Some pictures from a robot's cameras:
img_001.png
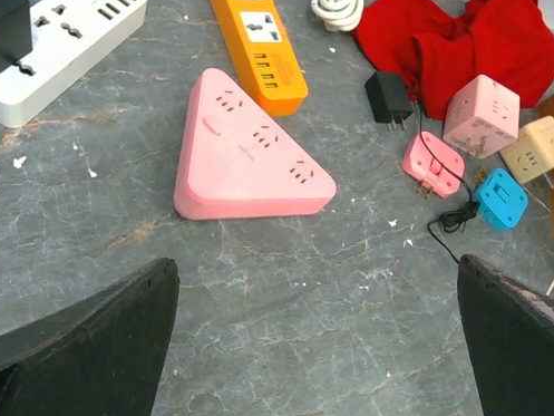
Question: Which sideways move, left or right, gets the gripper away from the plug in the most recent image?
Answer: left

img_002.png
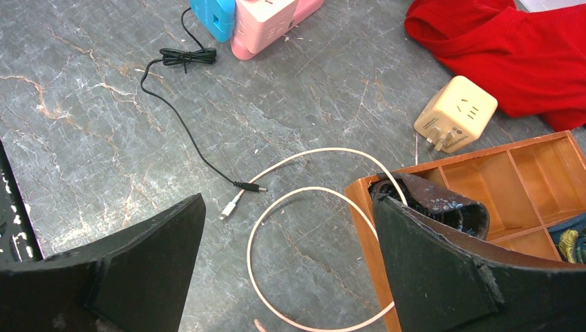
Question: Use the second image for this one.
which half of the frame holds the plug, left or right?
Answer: right

